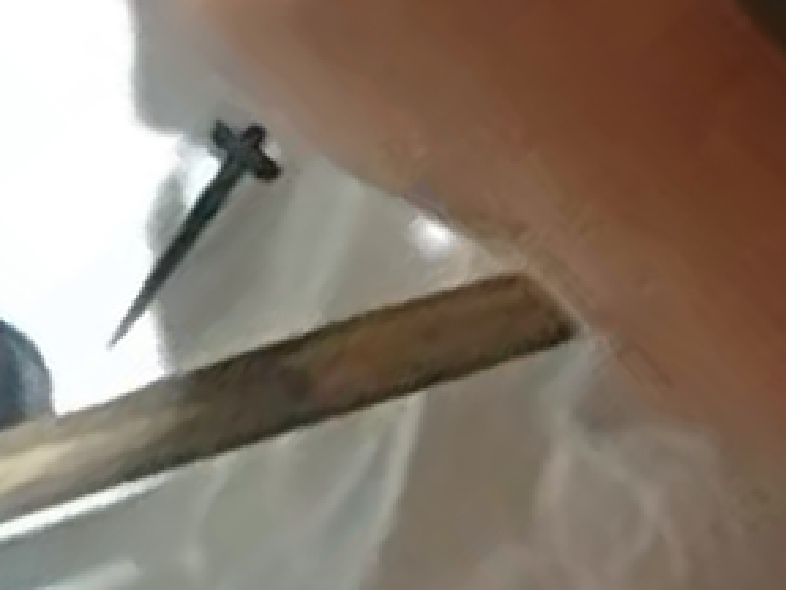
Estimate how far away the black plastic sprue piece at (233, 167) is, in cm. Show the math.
Edges: (224, 120), (114, 346)
Physical span ≈ 7.4 cm
Span in pixels = √((224 − 114)² + (346 − 120)²) = 251 px
Focal length ≈ 2070 px
Depth = focal length × physical span ÷ span in pixels = 2070 × 7.4 ÷ 251 = 61.0 cm
